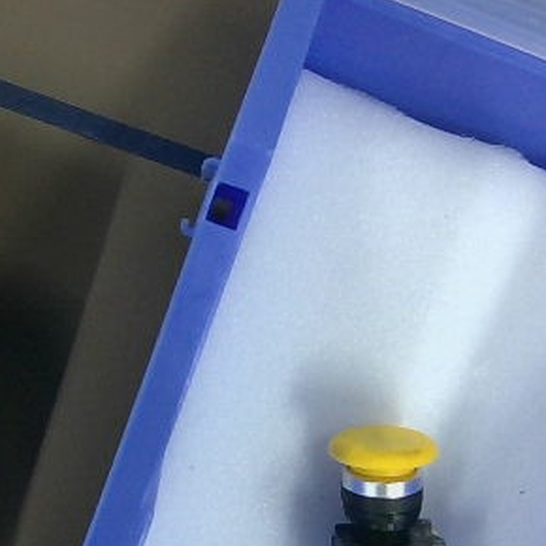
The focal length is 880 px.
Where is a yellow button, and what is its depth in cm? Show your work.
Location: (379, 450)
Opposite edges: (330, 453), (437, 453)
Size in pixels = 437 − 330 = 107 px
Real size ≈ 3.8 cm
Distance from the camera = focal length × real size / size in pixels = 880 × 3.8 / 107 = 31.3 cm
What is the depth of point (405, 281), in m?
0.332
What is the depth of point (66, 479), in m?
0.369
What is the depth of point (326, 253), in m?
0.329
